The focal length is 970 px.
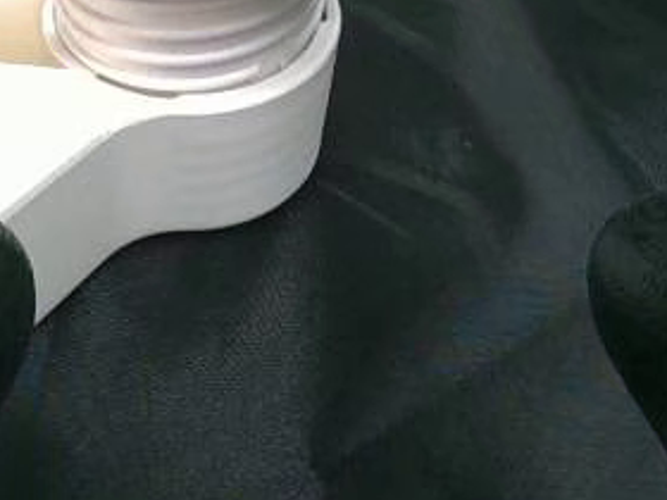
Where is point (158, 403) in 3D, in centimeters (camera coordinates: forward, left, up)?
(14.8, 2.7, -2.3)

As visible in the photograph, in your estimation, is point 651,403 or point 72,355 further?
point 72,355

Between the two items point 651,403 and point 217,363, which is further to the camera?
point 217,363

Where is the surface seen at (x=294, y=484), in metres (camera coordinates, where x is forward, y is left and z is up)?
(0.143, 0.006, -0.034)

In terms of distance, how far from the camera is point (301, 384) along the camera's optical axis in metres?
0.153

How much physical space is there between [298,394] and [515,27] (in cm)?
10.4

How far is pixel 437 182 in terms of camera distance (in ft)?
0.603

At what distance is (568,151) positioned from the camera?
193 mm

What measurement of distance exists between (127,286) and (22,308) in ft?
0.208

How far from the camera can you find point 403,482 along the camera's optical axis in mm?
144

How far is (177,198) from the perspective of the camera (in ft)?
0.522

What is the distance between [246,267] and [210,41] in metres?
0.044

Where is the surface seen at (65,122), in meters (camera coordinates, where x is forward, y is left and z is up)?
(0.140, 0.040, 0.019)

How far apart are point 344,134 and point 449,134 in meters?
0.021

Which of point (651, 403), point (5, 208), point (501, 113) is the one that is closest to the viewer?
point (651, 403)

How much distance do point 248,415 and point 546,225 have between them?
6.7 cm

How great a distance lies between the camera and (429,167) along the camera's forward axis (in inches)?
7.31

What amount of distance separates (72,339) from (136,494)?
0.093 ft

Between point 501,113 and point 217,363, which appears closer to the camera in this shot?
point 217,363

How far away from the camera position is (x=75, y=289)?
15.7 cm

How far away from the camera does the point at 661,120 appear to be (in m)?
0.200

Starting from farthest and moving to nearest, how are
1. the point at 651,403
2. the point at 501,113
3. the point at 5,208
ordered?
the point at 501,113, the point at 5,208, the point at 651,403

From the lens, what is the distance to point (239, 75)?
0.142 meters
